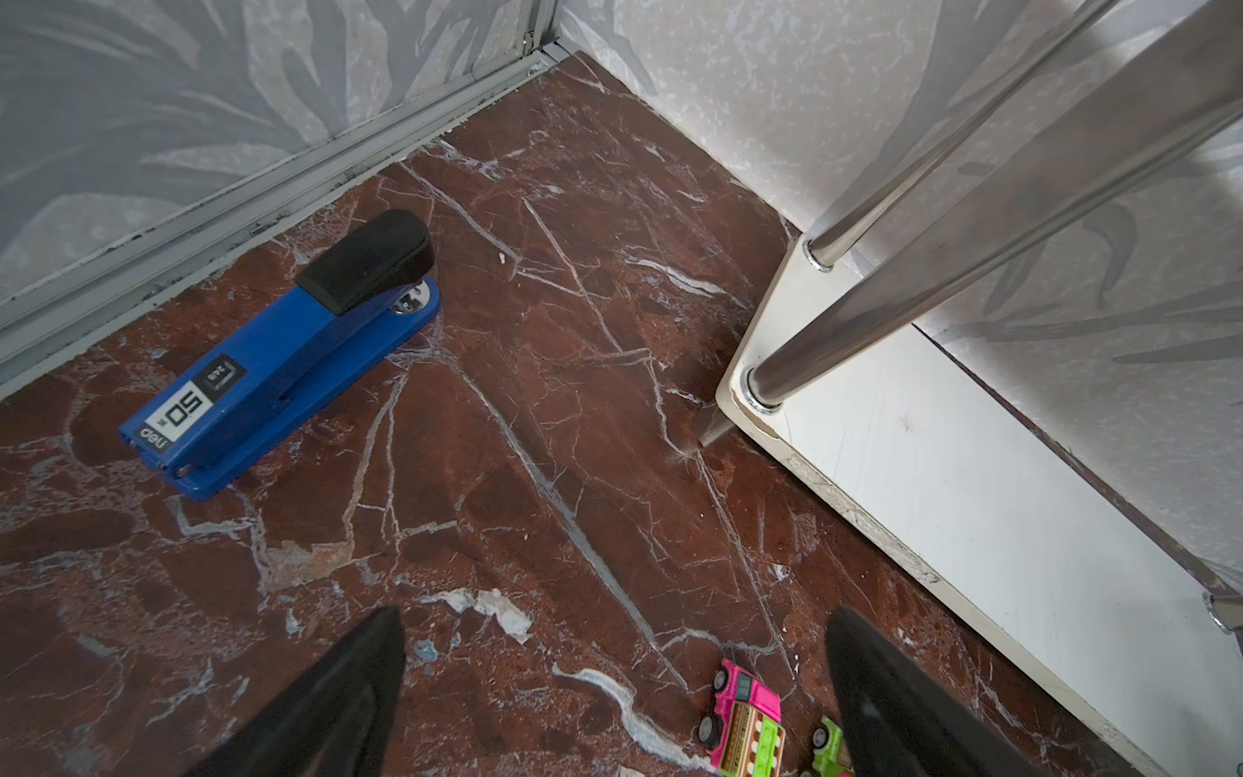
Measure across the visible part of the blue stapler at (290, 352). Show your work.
True span ≈ 5.0 cm
Edge pixels: (259, 313), (329, 400)
Apparent span = √((329 − 259)² + (400 − 313)²) = 112 px
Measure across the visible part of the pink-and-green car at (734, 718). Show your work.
True span ≈ 3.8 cm
Edge pixels: (708, 715), (781, 726)
Apparent span = √((781 − 708)² + (726 − 715)²) = 74 px
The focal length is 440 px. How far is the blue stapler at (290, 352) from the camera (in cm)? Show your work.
Distance = focal length × true span ÷ apparent span = 440 × 5.0 ÷ 112 = 19.6 cm
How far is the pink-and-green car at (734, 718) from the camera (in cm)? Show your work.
Distance = focal length × true span ÷ apparent span = 440 × 3.8 ÷ 74 = 22.6 cm
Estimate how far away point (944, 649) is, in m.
0.327
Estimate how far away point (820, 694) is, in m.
0.272
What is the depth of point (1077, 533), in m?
0.345
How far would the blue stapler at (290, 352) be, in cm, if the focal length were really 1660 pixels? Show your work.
Distance = focal length × true span ÷ apparent span = 1660 × 5.0 ÷ 112 = 74.1 cm
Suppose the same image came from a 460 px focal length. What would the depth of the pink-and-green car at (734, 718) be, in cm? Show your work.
Distance = focal length × true span ÷ apparent span = 460 × 3.8 ÷ 74 = 23.6 cm
